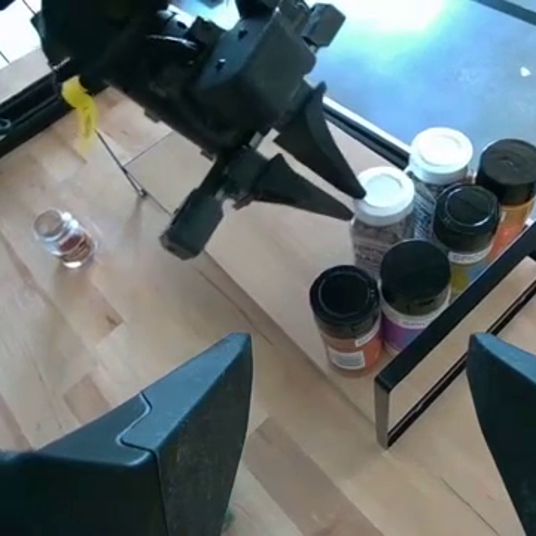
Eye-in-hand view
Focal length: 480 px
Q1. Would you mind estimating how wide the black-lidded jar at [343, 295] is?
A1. 4.1cm

